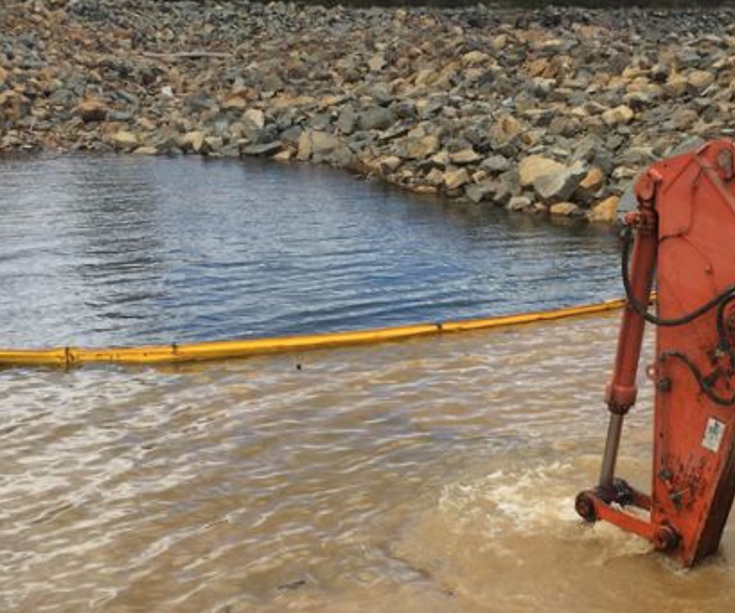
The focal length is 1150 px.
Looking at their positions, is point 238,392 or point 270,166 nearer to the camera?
point 238,392

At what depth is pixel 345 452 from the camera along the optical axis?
7.44 m

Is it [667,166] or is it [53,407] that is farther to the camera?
[53,407]

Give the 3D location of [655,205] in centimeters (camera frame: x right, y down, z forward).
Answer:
(126, -44, 517)

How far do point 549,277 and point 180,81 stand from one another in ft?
72.0

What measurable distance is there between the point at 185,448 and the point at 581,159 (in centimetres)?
1252

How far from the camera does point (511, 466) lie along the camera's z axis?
23.2 ft

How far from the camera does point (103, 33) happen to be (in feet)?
123

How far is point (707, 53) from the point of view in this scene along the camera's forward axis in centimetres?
2518

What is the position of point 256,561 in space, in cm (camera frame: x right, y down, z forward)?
(-58, 133, 592)

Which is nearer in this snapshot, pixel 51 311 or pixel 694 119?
pixel 51 311

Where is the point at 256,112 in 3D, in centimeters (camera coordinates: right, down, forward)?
(-268, -466, 2789)

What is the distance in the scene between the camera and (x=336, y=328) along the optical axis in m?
10.8

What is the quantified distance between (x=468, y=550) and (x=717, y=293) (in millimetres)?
1922

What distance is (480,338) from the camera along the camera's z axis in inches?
406

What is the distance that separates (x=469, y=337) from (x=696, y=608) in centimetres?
522

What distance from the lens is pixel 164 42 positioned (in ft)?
126

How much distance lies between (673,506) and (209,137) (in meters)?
22.9

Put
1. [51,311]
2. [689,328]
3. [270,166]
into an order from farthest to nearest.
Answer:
[270,166] → [51,311] → [689,328]

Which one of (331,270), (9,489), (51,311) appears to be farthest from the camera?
(331,270)

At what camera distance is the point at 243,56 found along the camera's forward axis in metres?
35.4

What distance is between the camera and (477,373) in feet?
30.2

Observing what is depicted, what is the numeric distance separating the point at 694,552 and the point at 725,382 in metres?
0.93
